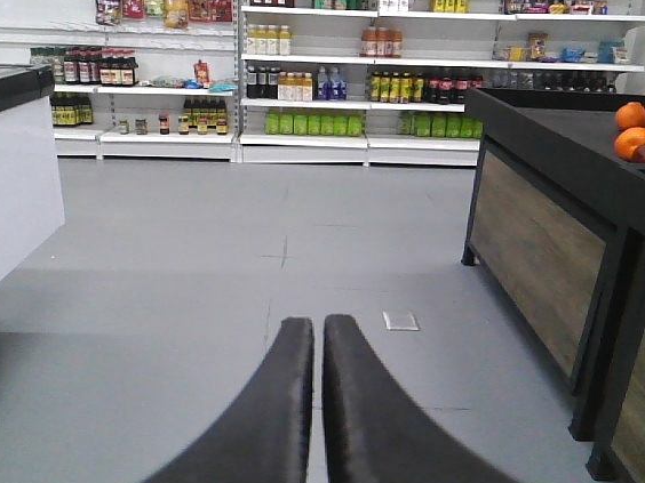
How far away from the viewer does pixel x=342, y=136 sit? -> 4.143 meters.
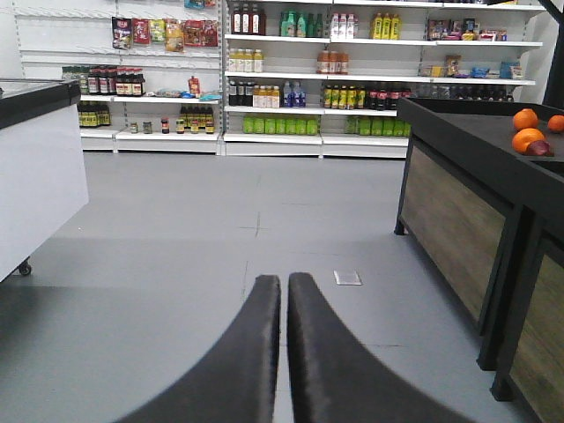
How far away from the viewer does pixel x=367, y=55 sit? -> 4.136 meters.
